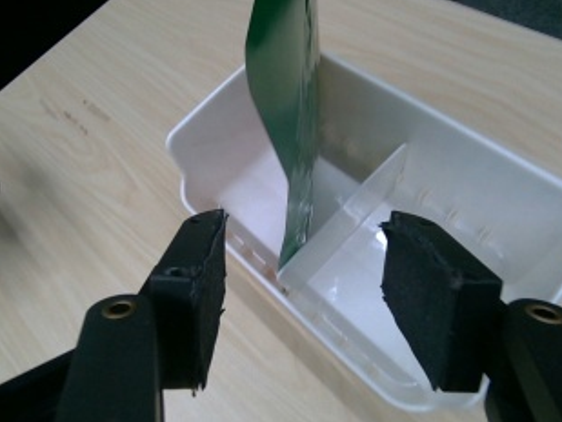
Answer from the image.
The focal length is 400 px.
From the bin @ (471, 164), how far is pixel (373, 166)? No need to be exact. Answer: The direct distance between the bin @ (471, 164) and pixel (373, 166) works out to 84 mm.
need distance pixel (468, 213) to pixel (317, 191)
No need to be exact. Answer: A string stretched from pixel (468, 213) to pixel (317, 191) would measure 116 mm.
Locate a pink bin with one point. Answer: This photo doesn't show any pink bin.
